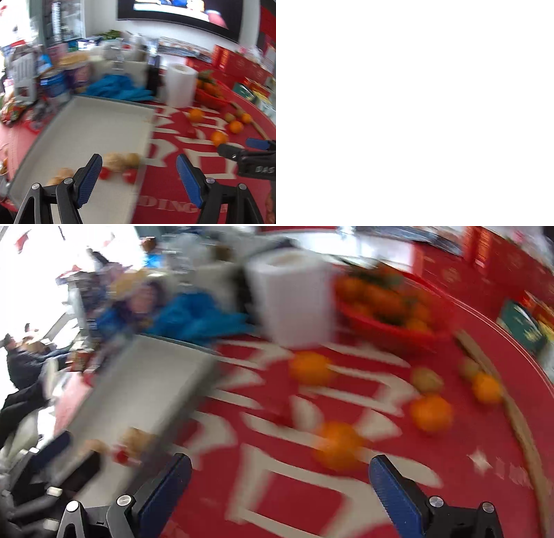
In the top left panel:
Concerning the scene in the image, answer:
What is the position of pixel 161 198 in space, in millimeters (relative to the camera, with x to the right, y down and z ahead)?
(35, 127, 148)

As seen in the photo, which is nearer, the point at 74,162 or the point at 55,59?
the point at 74,162

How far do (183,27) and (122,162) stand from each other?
194.4 centimetres

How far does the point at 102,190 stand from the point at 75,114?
7.66 inches

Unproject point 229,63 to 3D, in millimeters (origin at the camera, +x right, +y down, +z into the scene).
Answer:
(1047, -593, 1069)

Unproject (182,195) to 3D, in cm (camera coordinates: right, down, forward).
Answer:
(6.8, 12.6, 15.0)

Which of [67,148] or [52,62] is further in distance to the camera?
[52,62]

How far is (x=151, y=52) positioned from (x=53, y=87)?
4.581ft

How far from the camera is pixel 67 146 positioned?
20.7 centimetres

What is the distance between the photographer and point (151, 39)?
1.555m

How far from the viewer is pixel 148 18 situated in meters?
1.396

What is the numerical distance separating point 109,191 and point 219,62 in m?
1.693

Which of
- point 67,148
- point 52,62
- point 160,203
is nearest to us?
point 160,203

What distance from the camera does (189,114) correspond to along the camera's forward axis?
10.58 inches

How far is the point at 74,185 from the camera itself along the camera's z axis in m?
0.062

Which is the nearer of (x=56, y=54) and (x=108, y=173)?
(x=108, y=173)

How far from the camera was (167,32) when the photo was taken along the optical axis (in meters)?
1.530

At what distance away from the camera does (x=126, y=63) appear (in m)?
0.291

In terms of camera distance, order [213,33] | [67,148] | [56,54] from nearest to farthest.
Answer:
[67,148] < [56,54] < [213,33]

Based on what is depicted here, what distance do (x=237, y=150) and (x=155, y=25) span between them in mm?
1933

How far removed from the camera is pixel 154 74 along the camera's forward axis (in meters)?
0.301

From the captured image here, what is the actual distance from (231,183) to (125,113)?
273mm

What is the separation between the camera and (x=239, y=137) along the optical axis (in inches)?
9.37
